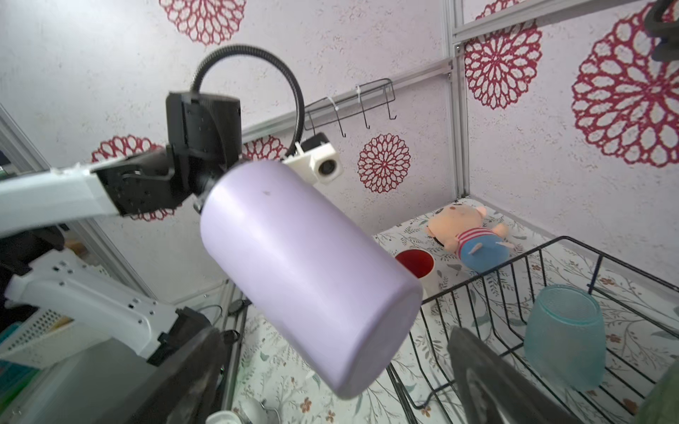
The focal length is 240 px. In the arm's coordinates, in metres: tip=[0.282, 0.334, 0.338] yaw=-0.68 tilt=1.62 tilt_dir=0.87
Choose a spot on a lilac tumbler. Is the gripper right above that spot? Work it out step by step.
Lilac tumbler: at (329, 287)
Spot straight below the gripper: (335, 345)
Gap right in the picture ~ 0.001 m
Gap up in the picture ~ 0.015 m
Picture right, in the arm's axes = (cos(yaw), sin(yaw)) = (cos(-0.68), sin(-0.68)) = (0.778, -0.629)
Picture up, in the arm's axes = (-sin(yaw), cos(yaw)) = (0.629, 0.778)
Move = gap right * picture right + gap up * picture up = 0.001 * (0.778, -0.629) + 0.015 * (0.629, 0.778) = (0.010, 0.011) m
New position = tip + move = (0.282, 0.334) + (0.010, 0.011) = (0.292, 0.345) m
Distance to move = sqrt(0.010**2 + 0.011**2) = 0.015 m
Lined up (within 0.02 m)? 0.015 < 0.02, so yes
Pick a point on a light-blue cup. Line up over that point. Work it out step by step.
Light-blue cup: at (564, 343)
Spot straight below the gripper: (335, 345)
Gap right in the picture ~ 0.210 m
Gap up in the picture ~ 0.119 m
Picture right, in the arm's axes = (cos(yaw), sin(yaw)) = (cos(-0.68), sin(-0.68)) = (0.778, -0.629)
Picture up, in the arm's axes = (-sin(yaw), cos(yaw)) = (0.629, 0.778)
Move = gap right * picture right + gap up * picture up = 0.210 * (0.778, -0.629) + 0.119 * (0.629, 0.778) = (0.238, -0.040) m
New position = tip + move = (0.282, 0.334) + (0.238, -0.040) = (0.520, 0.294) m
Distance to move = sqrt(0.238**2 + (-0.040)**2) = 0.241 m
Lined up already (within 0.02 m)? 0.241 >= 0.02, so no
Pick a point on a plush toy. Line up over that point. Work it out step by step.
Plush toy: at (479, 246)
Spot straight below the gripper: (335, 345)
Gap right in the picture ~ 0.223 m
Gap up in the picture ~ 0.314 m
Picture right, in the arm's axes = (cos(yaw), sin(yaw)) = (cos(-0.68), sin(-0.68)) = (0.778, -0.629)
Picture up, in the arm's axes = (-sin(yaw), cos(yaw)) = (0.629, 0.778)
Move = gap right * picture right + gap up * picture up = 0.223 * (0.778, -0.629) + 0.314 * (0.629, 0.778) = (0.371, 0.104) m
New position = tip + move = (0.282, 0.334) + (0.371, 0.104) = (0.653, 0.438) m
Distance to move = sqrt(0.371**2 + 0.104**2) = 0.385 m
Lined up already (within 0.02 m)? 0.385 >= 0.02, so no
